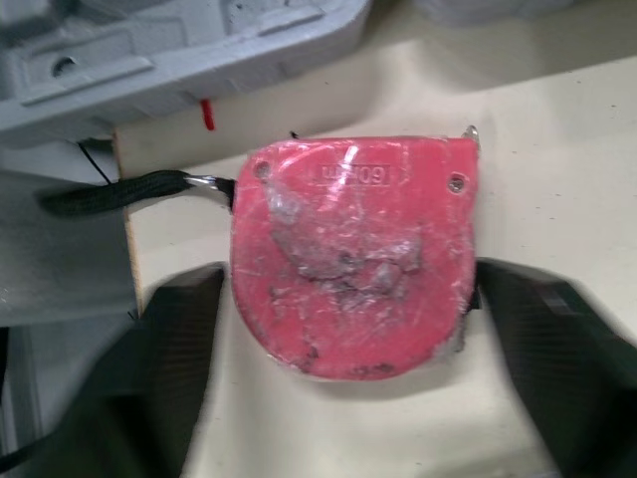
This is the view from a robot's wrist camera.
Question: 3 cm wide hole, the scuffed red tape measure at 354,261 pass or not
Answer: no

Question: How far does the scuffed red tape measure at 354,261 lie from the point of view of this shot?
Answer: It's roughly 8.8 cm from the lens.

